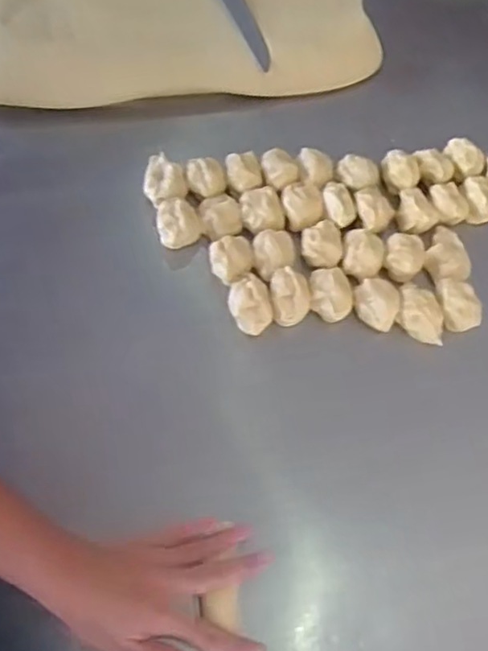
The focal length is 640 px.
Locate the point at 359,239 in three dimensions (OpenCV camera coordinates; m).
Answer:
(0.126, -0.094, 0.696)

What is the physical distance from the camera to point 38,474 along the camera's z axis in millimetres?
620

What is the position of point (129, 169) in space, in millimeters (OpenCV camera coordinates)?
(-134, -184, 750)

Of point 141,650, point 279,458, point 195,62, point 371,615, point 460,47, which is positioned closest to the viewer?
point 141,650

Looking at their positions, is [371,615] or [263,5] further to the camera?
[263,5]

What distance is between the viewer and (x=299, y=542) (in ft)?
1.933

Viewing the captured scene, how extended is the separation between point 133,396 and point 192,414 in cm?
6.4

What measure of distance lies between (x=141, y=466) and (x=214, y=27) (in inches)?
20.95

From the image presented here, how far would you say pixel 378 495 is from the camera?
0.599 m

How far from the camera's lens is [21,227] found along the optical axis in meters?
0.720

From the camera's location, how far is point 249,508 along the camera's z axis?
2.000 ft

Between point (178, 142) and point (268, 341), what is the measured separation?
27.0cm

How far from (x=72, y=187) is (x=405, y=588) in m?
0.549

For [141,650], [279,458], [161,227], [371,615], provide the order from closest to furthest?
[141,650], [371,615], [279,458], [161,227]

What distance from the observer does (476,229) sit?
2.456ft

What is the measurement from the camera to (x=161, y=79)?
2.671 ft

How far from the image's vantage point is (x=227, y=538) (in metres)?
0.558

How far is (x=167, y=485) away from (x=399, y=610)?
0.235 m

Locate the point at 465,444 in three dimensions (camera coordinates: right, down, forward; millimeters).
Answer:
(209, 112, 605)

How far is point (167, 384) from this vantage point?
66.3 centimetres

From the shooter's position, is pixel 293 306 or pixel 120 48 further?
pixel 120 48

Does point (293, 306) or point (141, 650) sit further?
point (293, 306)

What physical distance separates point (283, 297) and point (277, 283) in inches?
0.64
